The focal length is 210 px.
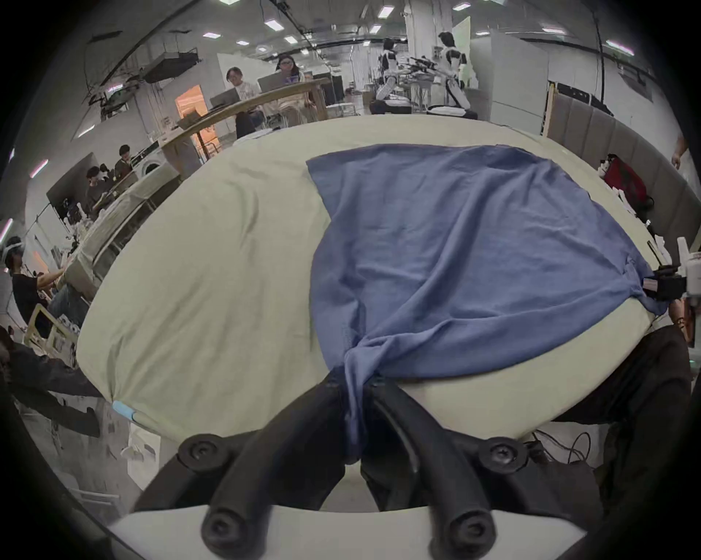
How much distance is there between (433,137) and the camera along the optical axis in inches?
18.61

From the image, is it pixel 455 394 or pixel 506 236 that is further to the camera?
pixel 506 236

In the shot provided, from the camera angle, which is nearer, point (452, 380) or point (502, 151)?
point (452, 380)

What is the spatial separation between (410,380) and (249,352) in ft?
0.435

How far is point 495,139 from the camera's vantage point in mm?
495

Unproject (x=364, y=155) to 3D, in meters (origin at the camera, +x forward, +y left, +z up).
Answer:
(0.351, -0.026, 0.239)

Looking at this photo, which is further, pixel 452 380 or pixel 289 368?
pixel 289 368

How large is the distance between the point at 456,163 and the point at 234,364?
0.443 m

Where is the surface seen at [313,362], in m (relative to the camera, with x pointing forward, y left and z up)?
(0.151, 0.029, -0.063)

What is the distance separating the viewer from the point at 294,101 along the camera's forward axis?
1.709m

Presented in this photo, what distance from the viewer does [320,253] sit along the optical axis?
214mm

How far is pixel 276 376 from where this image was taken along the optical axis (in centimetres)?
14.5

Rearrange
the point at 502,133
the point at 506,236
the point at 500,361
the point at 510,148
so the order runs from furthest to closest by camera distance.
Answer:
the point at 502,133 > the point at 510,148 > the point at 506,236 > the point at 500,361

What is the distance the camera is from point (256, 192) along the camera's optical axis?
351mm

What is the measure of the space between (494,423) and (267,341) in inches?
7.68

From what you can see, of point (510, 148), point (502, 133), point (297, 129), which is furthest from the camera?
point (297, 129)

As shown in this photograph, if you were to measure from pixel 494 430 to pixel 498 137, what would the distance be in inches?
34.63

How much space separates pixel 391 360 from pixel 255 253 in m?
0.196

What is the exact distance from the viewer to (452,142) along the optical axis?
1.449ft

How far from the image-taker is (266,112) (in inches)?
77.86

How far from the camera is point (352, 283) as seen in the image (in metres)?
0.190

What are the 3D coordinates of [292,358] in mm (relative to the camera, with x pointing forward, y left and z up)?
(154, 46, -62)

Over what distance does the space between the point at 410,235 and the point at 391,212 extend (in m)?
0.048
